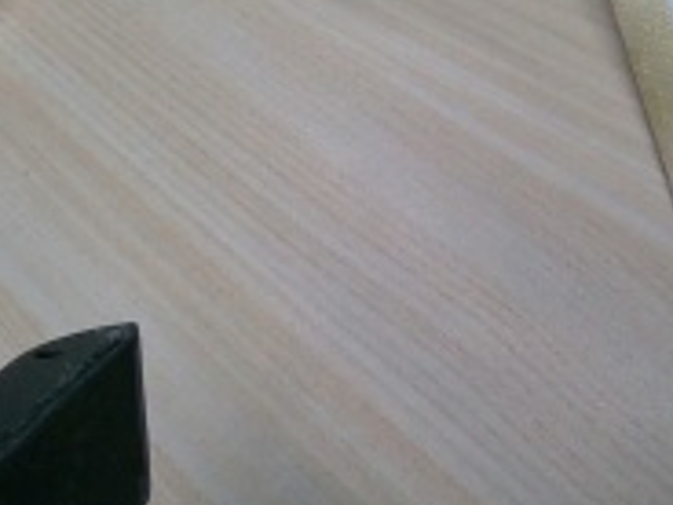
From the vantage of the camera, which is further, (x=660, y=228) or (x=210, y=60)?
(x=210, y=60)

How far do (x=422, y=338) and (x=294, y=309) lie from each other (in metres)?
0.023

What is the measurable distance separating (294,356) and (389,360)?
16 millimetres

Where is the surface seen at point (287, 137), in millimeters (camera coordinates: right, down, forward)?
(-9, -22, 159)

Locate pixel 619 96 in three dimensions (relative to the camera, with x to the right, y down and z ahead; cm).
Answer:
(5.6, -3.0, 15.3)

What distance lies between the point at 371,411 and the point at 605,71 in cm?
8.4

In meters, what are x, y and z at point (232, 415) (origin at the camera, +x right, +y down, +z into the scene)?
(-0.016, 0.026, 0.128)

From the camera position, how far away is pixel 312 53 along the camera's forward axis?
0.559ft

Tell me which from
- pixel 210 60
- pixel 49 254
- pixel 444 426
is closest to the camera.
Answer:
pixel 444 426

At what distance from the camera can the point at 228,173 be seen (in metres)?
0.156

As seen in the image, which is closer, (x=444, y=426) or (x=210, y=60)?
(x=444, y=426)

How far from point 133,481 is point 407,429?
50 mm

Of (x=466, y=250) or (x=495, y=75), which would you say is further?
(x=495, y=75)

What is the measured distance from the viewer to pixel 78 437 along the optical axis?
0.241ft

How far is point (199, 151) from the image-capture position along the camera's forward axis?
160 millimetres

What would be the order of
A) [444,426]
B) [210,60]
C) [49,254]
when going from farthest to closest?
[210,60] > [49,254] > [444,426]

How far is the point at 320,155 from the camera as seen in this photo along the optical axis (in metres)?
0.155

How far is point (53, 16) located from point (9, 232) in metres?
0.059

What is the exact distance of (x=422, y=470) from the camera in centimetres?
11.8

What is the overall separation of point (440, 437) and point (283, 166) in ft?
0.203

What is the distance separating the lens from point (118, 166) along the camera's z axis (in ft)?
0.526

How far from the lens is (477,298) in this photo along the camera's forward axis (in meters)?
0.133

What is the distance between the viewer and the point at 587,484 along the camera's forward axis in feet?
0.372
